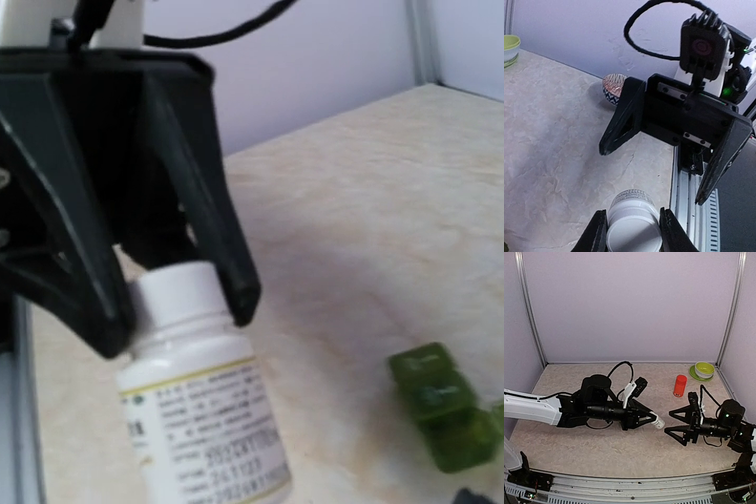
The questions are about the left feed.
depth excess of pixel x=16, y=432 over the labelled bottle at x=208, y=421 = 28.8cm
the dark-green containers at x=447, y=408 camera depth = 30.0cm
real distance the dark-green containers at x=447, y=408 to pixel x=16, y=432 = 32.3cm
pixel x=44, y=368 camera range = 45.9cm
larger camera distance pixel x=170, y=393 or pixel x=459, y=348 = Pixel x=459, y=348
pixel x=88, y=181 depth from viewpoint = 12.3cm
